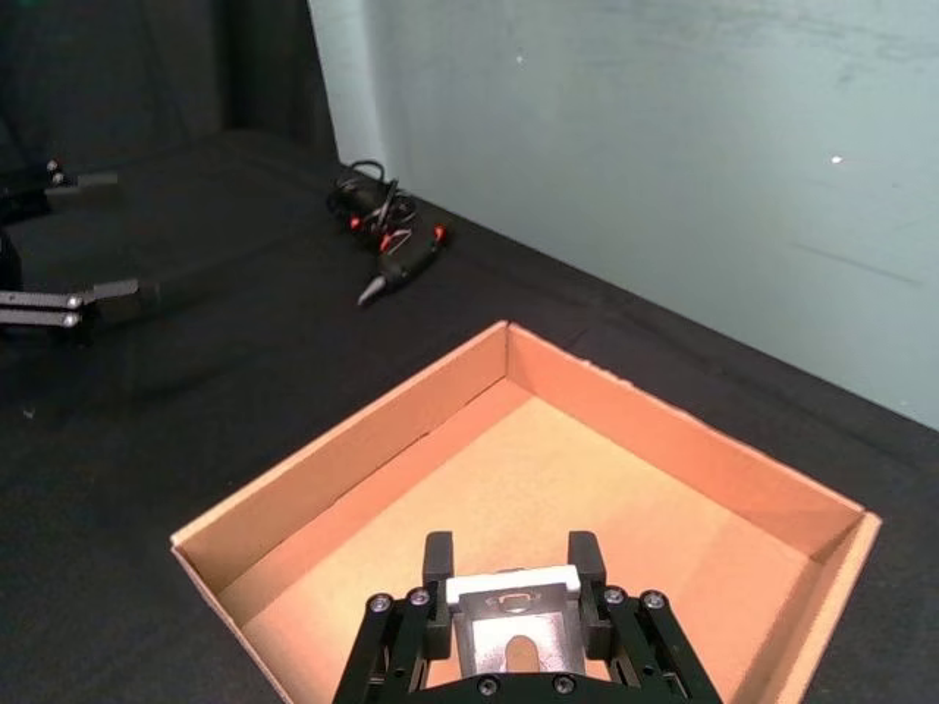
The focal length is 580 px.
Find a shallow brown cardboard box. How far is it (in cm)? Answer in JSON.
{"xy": [514, 446], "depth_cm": 31.3}
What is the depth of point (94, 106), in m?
0.683
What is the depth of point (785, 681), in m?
0.184
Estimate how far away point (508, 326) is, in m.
0.334
